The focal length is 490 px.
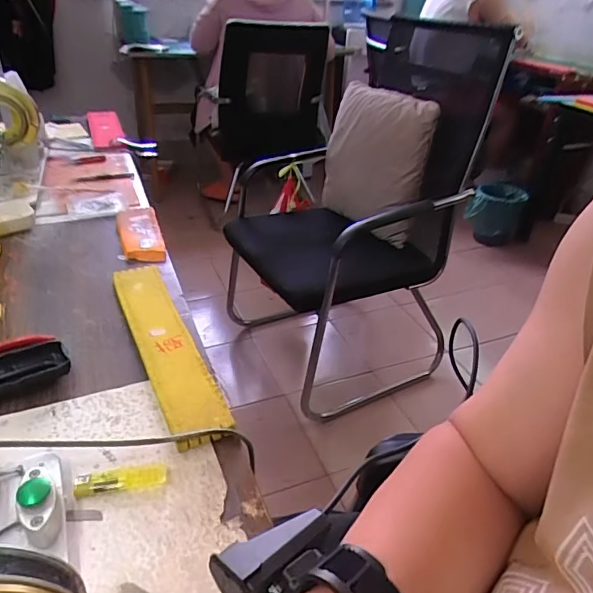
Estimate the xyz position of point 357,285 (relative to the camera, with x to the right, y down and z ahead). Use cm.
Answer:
(15.1, -2.7, 121.7)

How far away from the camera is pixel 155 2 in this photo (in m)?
1.141

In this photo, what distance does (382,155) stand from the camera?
1384 millimetres

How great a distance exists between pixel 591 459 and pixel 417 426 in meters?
1.277

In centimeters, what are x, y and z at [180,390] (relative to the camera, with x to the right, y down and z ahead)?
(-12.6, 10.1, 52.7)

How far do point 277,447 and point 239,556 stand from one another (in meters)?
1.047

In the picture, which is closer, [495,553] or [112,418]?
[495,553]

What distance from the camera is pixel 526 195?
2.241 metres

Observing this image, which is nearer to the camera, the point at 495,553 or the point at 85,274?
the point at 495,553

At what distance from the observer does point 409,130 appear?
1.278m

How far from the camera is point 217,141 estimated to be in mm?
2072

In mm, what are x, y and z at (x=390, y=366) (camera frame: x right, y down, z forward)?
(312, 233, 1612)

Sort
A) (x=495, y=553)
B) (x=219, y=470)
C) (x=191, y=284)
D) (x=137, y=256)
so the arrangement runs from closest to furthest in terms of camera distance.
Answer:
1. (x=495, y=553)
2. (x=219, y=470)
3. (x=137, y=256)
4. (x=191, y=284)

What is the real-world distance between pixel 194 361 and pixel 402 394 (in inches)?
42.59

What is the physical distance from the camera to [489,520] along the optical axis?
13.38 inches

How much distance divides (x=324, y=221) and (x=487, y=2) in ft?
5.926

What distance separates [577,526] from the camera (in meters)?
0.269

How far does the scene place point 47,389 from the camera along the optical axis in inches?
20.65

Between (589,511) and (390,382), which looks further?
(390,382)

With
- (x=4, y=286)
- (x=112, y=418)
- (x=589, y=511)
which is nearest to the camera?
(x=589, y=511)

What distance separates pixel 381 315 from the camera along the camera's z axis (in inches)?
72.12

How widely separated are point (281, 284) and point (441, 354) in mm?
685

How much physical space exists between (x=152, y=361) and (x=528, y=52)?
2561 millimetres
